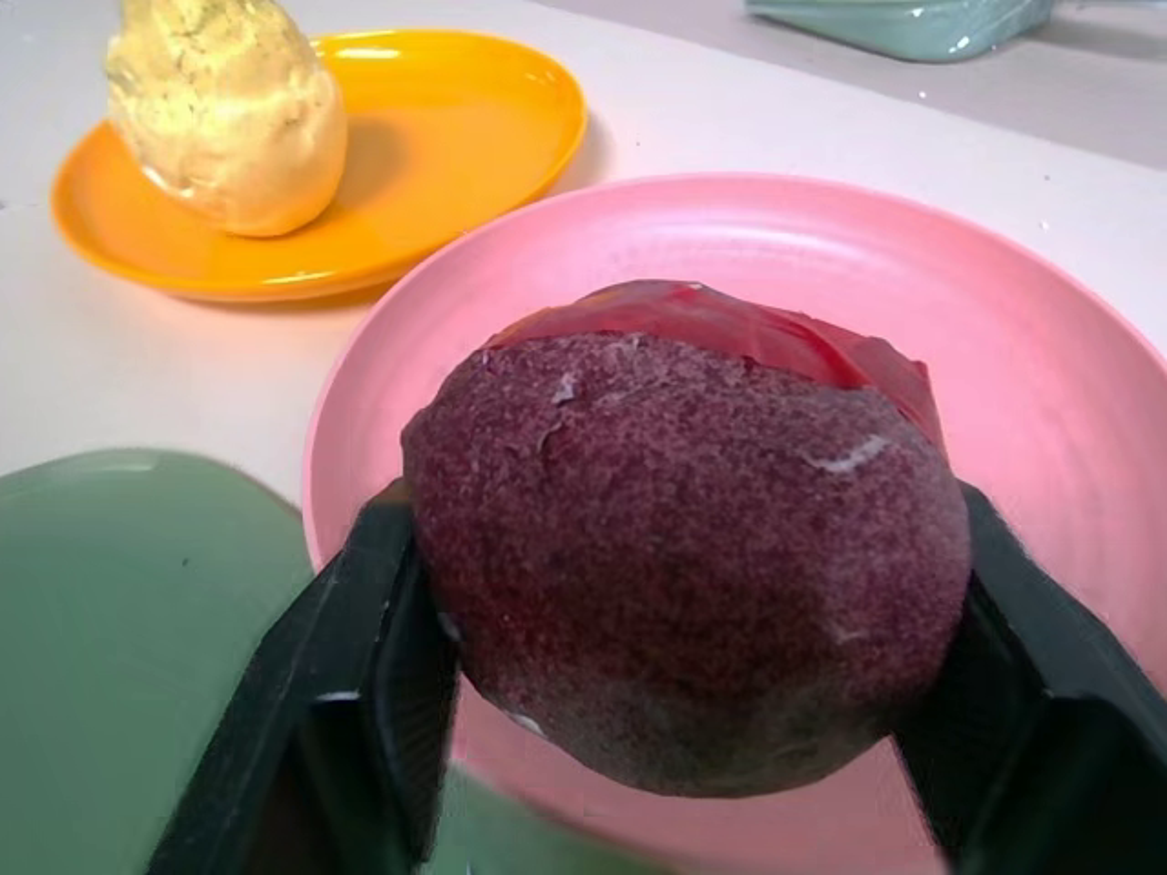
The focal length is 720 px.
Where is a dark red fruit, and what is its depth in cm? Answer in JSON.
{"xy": [695, 551], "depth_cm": 5.8}
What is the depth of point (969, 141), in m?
0.285
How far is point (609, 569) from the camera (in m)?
0.060
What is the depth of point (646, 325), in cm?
6.7
